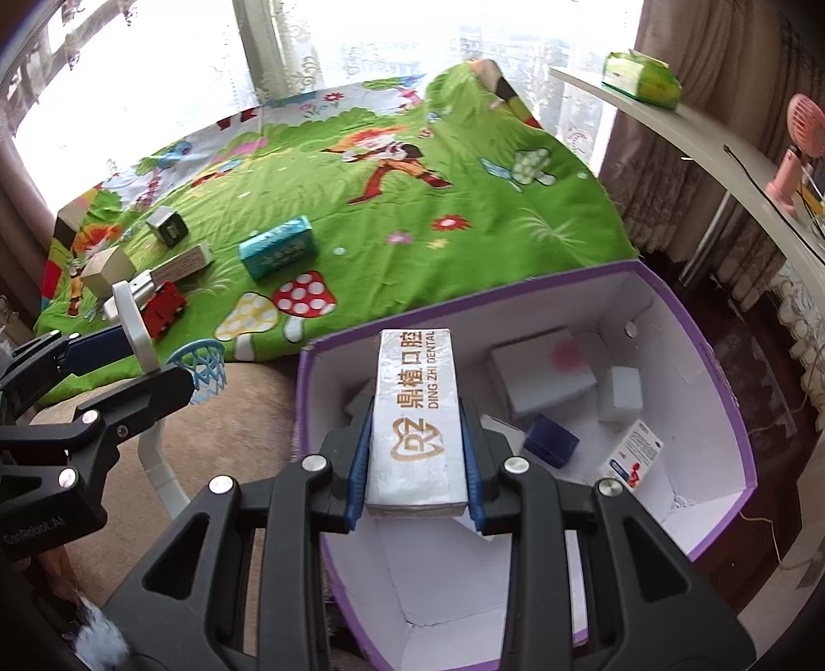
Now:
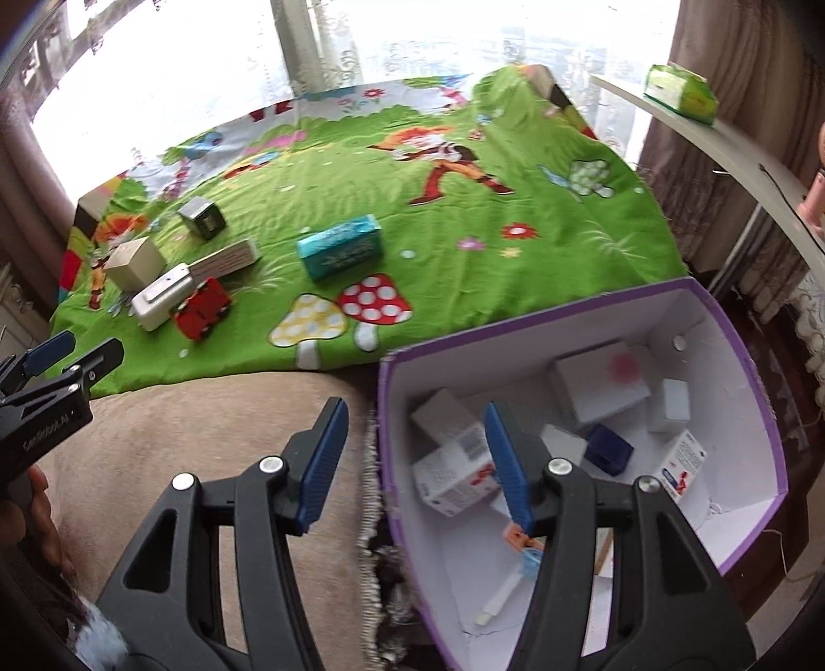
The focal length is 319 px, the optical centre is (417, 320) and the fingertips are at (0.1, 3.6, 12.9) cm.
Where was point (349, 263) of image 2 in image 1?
[285, 262]
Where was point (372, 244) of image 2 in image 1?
[304, 243]
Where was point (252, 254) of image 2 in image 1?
[204, 258]
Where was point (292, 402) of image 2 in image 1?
[224, 388]
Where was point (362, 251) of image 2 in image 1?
[295, 250]
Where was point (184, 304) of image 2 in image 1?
[144, 306]
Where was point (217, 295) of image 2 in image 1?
[173, 297]
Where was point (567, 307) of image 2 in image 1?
[488, 293]
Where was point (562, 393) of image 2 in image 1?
[498, 382]
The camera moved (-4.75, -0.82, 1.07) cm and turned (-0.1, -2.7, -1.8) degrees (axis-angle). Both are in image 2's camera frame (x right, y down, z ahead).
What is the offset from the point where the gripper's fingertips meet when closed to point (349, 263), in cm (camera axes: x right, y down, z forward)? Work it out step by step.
Same point in image 1: (285, 262)
Lens distortion: too large to triangulate
Estimated depth: about 26.4 cm
Right of the camera: about -5.8 cm
Down from the camera: about -4.9 cm
From the fingertips = (right, down, depth) - fingertips = (-5.8, -4.9, 26.4) - (0.1, 3.6, 12.9) = (-5.9, -8.5, 13.5) cm
Would closing now pinch that exact spot? no
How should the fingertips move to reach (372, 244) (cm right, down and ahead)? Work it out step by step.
Same point in image 1: (304, 243)
Lens distortion: too large to triangulate
Estimated depth: about 25.9 cm
Right of the camera: about -3.8 cm
Down from the camera: about -6.4 cm
From the fingertips = (right, down, depth) - fingertips = (-3.8, -6.4, 25.9) - (0.1, 3.6, 12.9) = (-3.9, -10.0, 13.0) cm
Would closing now pinch that exact spot? no
